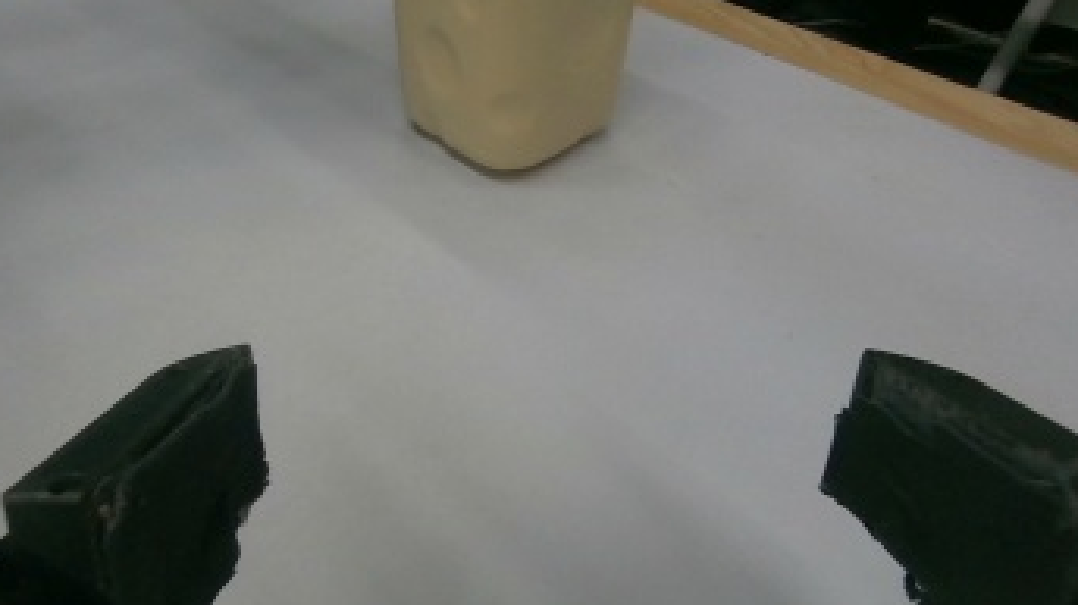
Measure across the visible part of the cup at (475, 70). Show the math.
Actual size ≈ 9.7 cm
Opposite edges: (399, 70), (618, 70)
Size in pixels = 618 - 399 = 219 px
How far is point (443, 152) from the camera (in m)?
0.32
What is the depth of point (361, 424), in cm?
21.9
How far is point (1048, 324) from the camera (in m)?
0.25
